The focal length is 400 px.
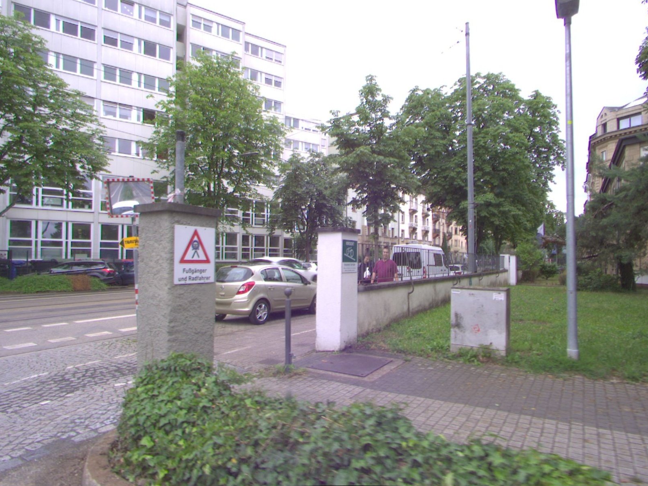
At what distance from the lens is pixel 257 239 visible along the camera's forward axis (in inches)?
1958

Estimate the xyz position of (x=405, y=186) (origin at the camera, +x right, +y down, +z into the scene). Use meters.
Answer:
(3.54, -2.33, 17.12)

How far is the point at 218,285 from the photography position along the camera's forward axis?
4112mm

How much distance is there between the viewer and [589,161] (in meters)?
57.2

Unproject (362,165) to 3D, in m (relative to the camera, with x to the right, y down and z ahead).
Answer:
(1.51, -2.89, 15.49)

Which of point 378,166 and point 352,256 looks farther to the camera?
point 378,166

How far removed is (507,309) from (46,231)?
39.5 metres

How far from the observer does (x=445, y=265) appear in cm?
1168

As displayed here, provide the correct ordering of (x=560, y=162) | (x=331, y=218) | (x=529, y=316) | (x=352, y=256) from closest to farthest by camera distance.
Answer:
(x=352, y=256) → (x=529, y=316) → (x=560, y=162) → (x=331, y=218)

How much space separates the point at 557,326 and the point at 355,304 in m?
4.29

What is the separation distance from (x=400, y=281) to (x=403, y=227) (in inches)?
2791

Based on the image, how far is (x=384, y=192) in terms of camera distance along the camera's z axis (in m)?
16.8

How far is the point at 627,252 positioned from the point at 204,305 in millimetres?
15839

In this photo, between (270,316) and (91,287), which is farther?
(91,287)

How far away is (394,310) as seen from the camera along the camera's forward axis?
8.01m

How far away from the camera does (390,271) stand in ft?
33.7

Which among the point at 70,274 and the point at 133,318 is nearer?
the point at 133,318

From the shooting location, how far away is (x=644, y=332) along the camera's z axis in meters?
6.59

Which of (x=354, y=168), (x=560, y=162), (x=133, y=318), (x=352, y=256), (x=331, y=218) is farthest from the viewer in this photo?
(x=331, y=218)

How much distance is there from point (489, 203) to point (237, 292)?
75.5 ft

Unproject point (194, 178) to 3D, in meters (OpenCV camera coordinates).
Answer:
(-10.21, -4.88, 32.32)

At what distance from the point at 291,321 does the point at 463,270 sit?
657cm

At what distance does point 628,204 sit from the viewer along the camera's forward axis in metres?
14.6
